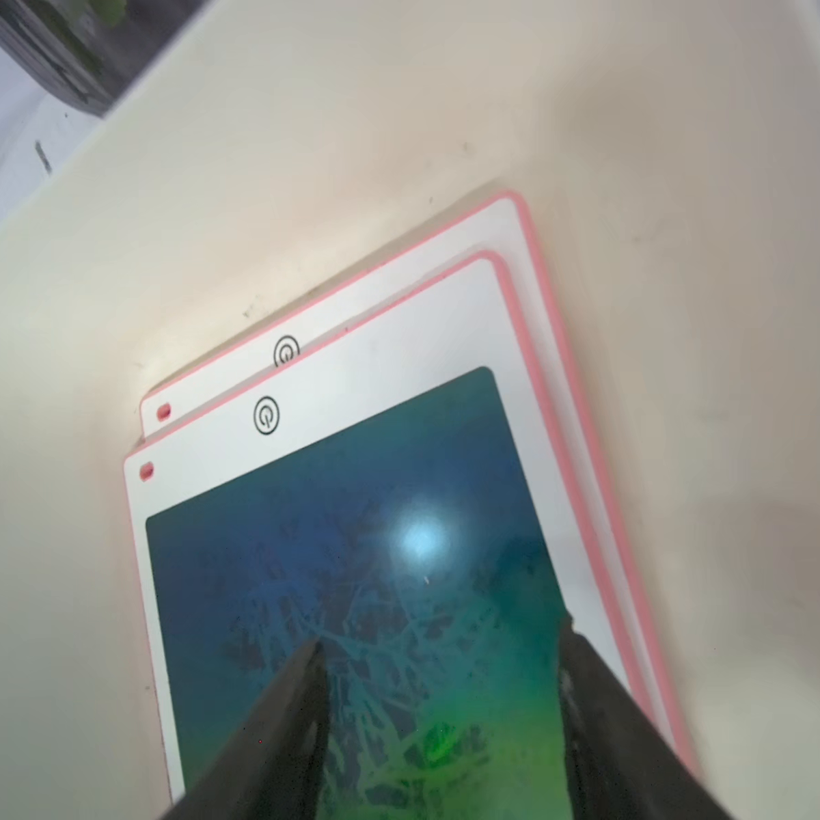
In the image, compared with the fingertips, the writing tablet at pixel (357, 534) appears higher.
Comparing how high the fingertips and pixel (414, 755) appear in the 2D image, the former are higher.
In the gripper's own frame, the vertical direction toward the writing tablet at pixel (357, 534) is down.
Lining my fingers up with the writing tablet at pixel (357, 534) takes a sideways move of 0.029 m to the left.
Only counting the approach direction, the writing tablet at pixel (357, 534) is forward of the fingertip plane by 0.063 m.
